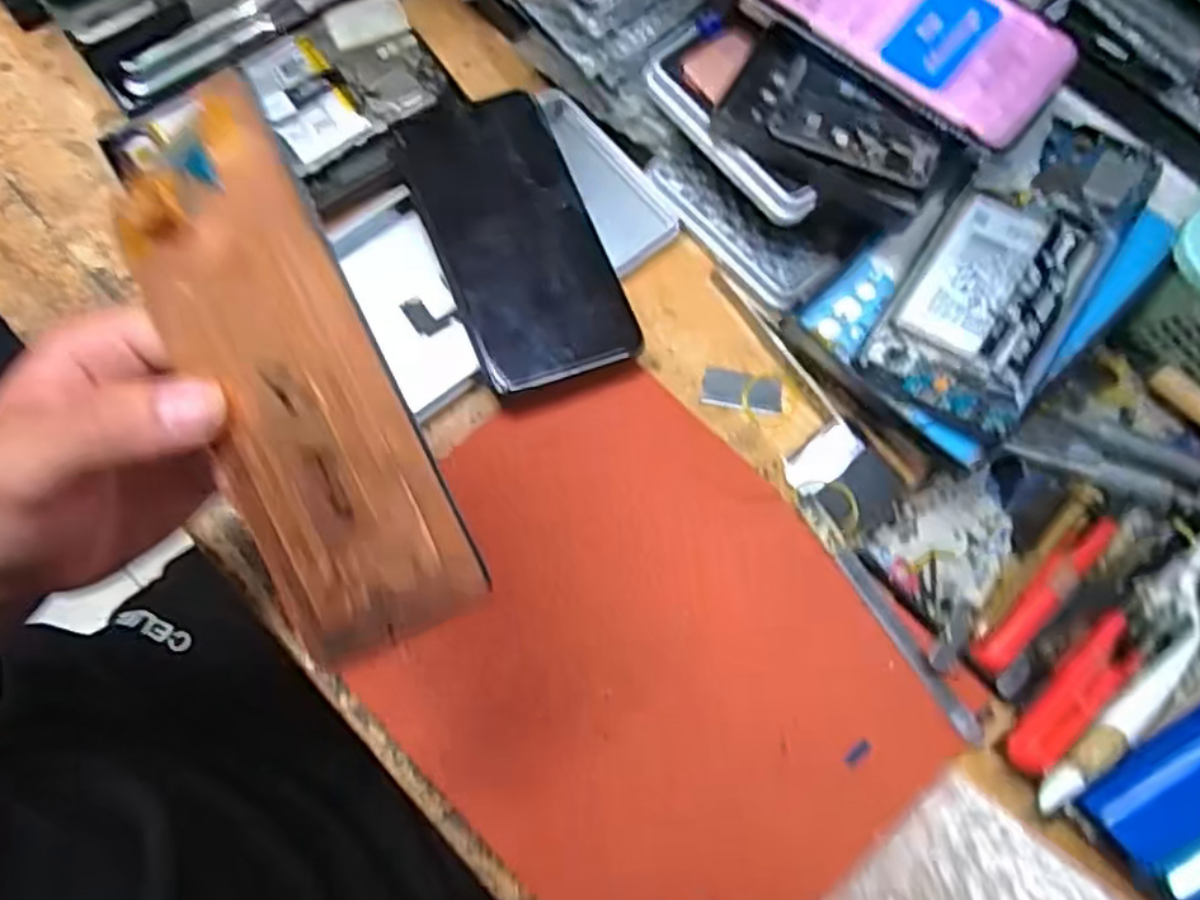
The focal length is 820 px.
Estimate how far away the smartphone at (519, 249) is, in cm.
39.8
